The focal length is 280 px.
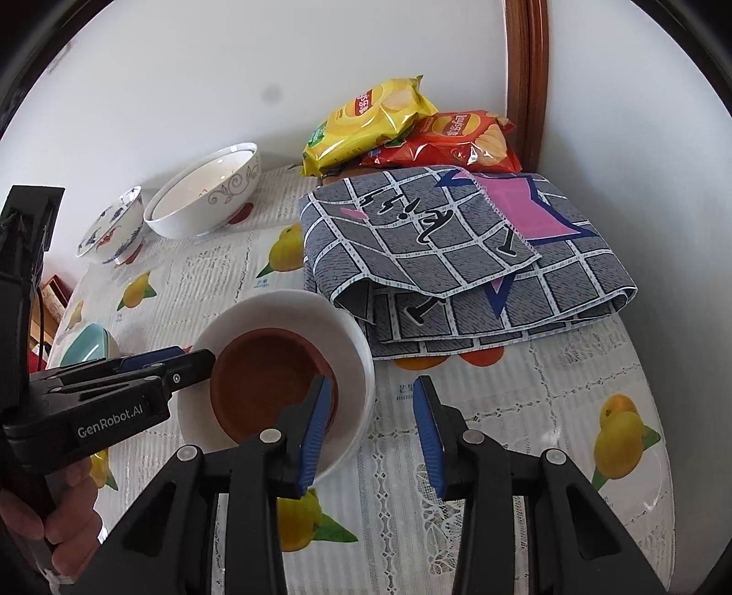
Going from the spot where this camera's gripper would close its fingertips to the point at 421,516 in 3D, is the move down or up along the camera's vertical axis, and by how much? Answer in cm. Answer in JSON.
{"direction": "down", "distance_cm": 8.7}

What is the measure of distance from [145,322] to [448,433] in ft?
1.149

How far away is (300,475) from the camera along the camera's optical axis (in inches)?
2.48

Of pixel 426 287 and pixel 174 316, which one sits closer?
pixel 426 287

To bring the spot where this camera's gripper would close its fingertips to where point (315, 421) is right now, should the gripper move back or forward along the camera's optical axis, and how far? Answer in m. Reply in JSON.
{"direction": "back", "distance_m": 0.043}

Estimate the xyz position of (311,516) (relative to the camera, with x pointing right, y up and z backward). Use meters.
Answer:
(-0.039, -0.131, -0.143)

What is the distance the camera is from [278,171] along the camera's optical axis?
408mm

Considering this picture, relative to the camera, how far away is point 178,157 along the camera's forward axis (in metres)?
0.371

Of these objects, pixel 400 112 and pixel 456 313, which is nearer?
pixel 456 313

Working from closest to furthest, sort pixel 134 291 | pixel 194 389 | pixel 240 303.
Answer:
pixel 194 389 < pixel 240 303 < pixel 134 291

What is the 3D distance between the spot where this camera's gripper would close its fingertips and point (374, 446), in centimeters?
6.2

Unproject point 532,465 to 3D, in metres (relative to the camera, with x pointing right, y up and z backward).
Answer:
(0.046, -0.044, -0.063)

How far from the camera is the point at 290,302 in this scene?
0.169 meters

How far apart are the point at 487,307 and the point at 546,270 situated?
0.199ft

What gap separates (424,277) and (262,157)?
0.406m

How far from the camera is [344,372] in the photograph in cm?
14.7

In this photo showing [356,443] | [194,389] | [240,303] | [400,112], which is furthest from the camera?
[400,112]

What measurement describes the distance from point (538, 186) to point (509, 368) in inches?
7.54

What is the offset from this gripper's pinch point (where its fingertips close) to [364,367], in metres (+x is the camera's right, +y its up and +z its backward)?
(-0.005, 0.009, -0.009)

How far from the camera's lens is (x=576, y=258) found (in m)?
0.177

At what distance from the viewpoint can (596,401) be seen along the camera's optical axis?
0.153 metres

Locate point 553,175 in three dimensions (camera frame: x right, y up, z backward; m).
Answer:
(0.318, 0.239, -0.375)

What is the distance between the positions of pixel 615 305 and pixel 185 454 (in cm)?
27.3

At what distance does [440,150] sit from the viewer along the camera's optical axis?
0.281 metres

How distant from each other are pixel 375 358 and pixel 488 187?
0.614 ft

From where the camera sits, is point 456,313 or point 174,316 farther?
point 174,316

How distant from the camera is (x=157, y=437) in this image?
0.181m
